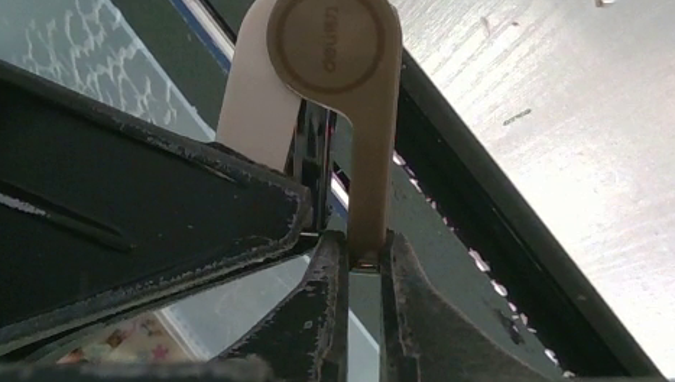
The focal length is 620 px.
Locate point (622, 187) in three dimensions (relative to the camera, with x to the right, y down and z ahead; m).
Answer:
(0.086, -0.001, 0.182)

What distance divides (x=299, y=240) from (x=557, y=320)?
0.152 meters

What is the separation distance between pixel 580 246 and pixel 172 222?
0.138 metres

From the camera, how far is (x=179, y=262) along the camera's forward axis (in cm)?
13.4

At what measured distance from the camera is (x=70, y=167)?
0.445 feet

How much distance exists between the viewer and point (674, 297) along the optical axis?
0.622 ft

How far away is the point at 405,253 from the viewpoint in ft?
0.405

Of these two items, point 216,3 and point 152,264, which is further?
point 216,3

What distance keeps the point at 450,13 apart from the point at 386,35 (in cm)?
8.7

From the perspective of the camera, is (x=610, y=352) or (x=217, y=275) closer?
(x=217, y=275)

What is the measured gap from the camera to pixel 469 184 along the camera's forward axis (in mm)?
238

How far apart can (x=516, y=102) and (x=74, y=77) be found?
1.262 ft

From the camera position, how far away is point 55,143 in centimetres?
13.6

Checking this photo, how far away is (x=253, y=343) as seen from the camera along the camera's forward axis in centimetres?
8.4

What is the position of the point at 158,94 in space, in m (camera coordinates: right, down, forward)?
(-0.108, -0.058, 0.381)

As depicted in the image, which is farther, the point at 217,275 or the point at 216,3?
the point at 216,3

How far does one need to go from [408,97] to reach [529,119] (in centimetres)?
5.4

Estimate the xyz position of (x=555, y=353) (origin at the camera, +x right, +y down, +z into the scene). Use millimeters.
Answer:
(88, 65, 246)

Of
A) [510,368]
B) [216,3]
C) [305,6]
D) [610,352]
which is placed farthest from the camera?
[216,3]

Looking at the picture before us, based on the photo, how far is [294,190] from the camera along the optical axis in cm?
13.3

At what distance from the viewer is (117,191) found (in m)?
0.136

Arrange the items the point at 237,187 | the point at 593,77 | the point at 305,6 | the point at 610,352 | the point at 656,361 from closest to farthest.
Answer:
1. the point at 305,6
2. the point at 237,187
3. the point at 593,77
4. the point at 656,361
5. the point at 610,352

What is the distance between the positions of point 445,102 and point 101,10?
0.807ft
